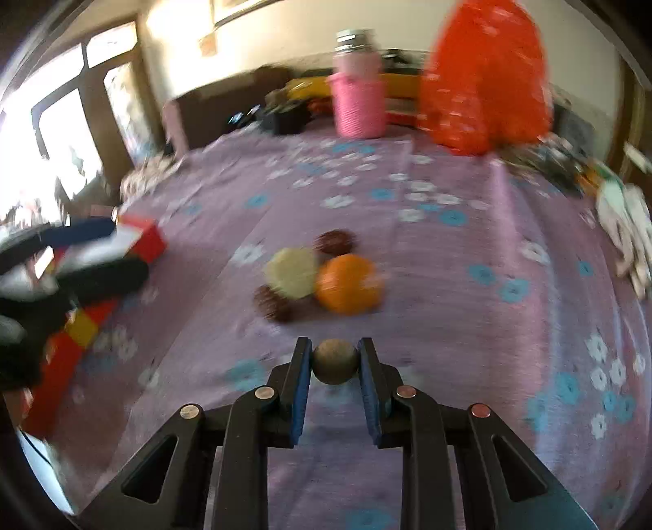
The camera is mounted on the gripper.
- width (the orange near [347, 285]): 3.7 centimetres.
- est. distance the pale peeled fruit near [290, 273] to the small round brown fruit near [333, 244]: 4.7 centimetres.
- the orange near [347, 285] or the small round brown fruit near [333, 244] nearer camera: The orange.
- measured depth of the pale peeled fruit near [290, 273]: 14.2 centimetres.
